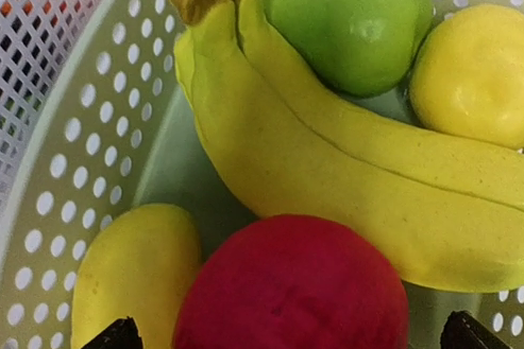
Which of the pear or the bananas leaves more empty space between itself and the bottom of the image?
the pear

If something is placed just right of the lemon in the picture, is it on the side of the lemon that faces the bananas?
no

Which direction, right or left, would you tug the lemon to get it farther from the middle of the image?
right

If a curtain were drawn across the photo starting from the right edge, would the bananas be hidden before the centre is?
yes

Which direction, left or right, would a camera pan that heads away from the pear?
left

